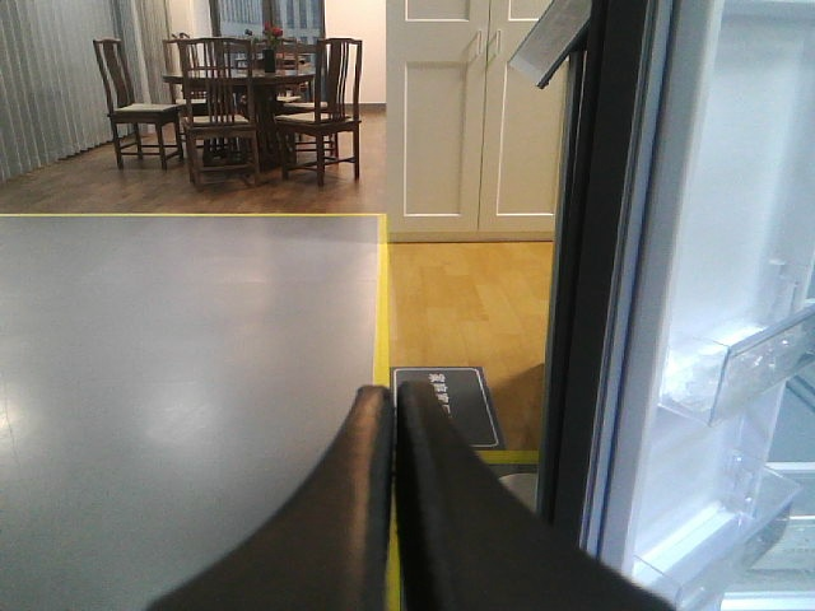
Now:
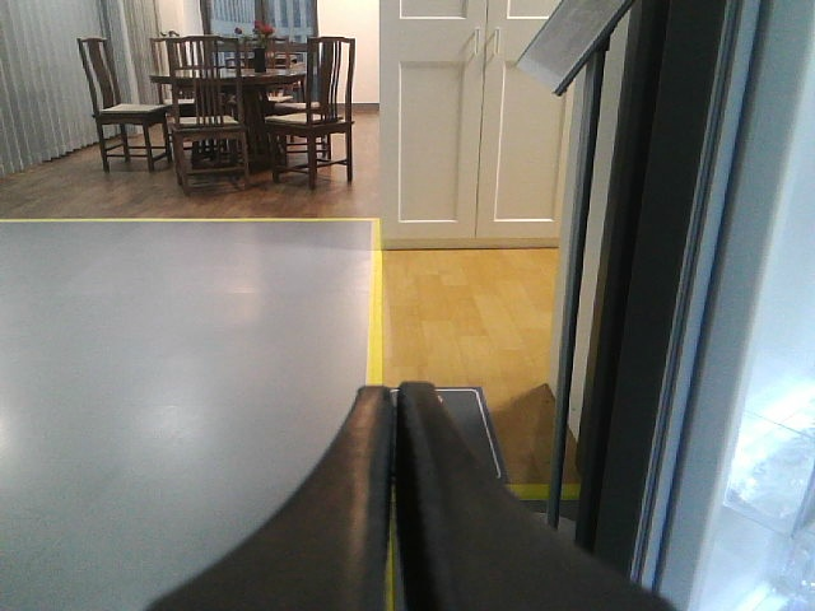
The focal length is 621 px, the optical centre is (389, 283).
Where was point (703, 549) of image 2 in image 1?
[644, 444]
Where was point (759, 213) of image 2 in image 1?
[676, 172]
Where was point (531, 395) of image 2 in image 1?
[528, 374]
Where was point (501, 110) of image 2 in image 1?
[502, 108]
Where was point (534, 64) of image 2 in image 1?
[523, 62]
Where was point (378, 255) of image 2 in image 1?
[385, 247]
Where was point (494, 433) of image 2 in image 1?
[493, 407]
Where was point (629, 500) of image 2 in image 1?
[586, 407]
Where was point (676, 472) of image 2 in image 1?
[622, 382]
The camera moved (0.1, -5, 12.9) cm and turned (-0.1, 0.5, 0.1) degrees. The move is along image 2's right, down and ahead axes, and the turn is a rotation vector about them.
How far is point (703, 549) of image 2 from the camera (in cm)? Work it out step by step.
Same point in image 1: (644, 444)
Lens distortion: small
Without the rotation = (644, 444) rotated by (0.1, -0.5, -0.1) degrees = (638, 442)
Disparity in y = 442 - 549 = -107 px
Pixels from centre = 442 - 283 = 159 px
Depth = (focal length * move down - pixels from centre * move ahead) / disparity = (621 * (-5) - 159 * 12.9) / (-107) = (-3105 - 2051.1) / (-107) = -5156.1 / (-107) = 48.2 cm
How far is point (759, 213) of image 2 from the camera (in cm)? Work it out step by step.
Same point in image 1: (676, 172)
Lens distortion: small
Without the rotation = (676, 172) rotated by (0.1, -0.5, -0.1) degrees = (669, 171)
Disparity in x = 669 - 759 = -90 px
Pixels from centre = 669 - 389 = 280 px
Depth = (focal length * move right - pixels from centre * move ahead) / disparity = (621 * 0.1 - 280 * 12.9) / (-90) = (62.1 - 3612) / (-90) = -3549.9 / (-90) = 39.4 cm
